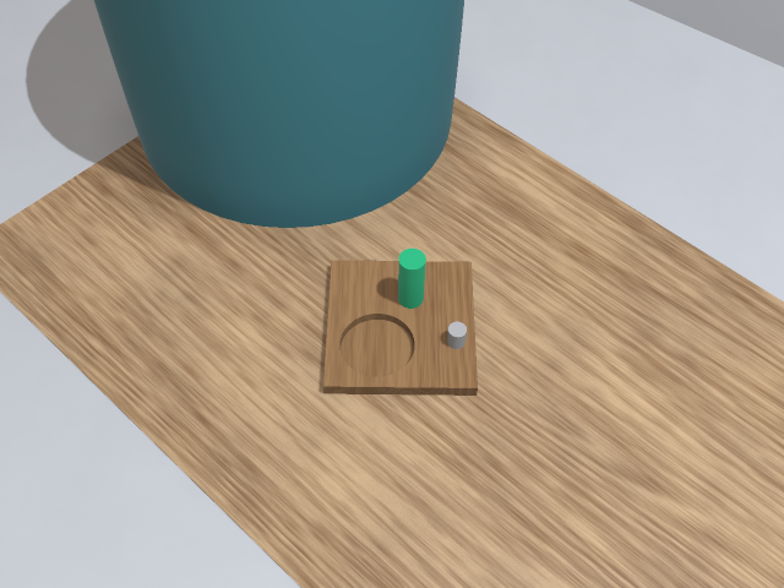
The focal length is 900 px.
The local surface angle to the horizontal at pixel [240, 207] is 88°.
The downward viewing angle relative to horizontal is 54°.
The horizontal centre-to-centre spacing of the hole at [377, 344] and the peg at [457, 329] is 2 inches.
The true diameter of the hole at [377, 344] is 2 inches.
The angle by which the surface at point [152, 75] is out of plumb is 1°.
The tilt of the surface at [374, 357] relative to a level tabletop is 0°.
